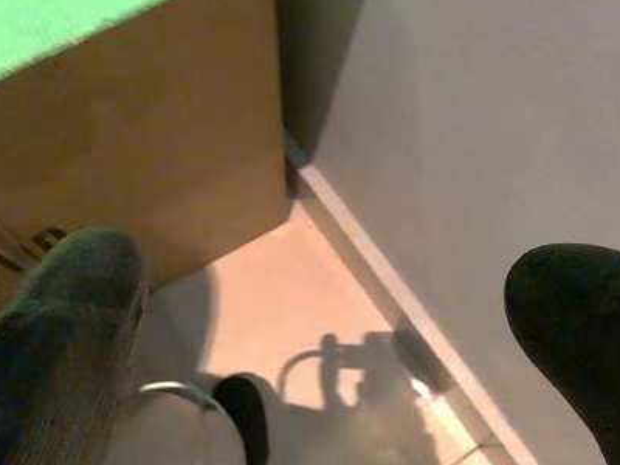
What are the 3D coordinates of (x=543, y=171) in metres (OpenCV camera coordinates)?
(0.139, -0.036, 0.381)

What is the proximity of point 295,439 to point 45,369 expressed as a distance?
712 millimetres

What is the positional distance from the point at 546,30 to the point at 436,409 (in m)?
0.54

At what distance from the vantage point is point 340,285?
801 mm

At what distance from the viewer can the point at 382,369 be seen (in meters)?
0.77

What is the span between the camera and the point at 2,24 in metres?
0.30

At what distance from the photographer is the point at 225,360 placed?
77.1 centimetres

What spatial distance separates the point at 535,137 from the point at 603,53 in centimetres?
8.1

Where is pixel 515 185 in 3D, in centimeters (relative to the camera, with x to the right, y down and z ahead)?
(13.3, -3.0, 41.5)

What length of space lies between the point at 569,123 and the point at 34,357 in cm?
32.6

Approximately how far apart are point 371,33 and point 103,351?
42.1 cm

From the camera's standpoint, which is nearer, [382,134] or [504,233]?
[504,233]

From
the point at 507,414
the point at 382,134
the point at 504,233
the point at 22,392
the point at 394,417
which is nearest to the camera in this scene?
the point at 22,392

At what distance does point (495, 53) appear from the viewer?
358 mm

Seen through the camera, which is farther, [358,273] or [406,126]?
[358,273]

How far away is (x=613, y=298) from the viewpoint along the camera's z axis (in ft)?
0.26

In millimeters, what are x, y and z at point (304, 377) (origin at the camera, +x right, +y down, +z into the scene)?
(-9, 178, 765)

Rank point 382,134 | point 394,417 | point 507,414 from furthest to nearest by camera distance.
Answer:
point 394,417 → point 507,414 → point 382,134

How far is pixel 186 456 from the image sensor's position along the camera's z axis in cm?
34.3

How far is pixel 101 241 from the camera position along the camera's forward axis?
9.4 centimetres

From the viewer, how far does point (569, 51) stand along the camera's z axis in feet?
1.02

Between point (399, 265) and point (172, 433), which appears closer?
point (172, 433)

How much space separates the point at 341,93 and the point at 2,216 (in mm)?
299
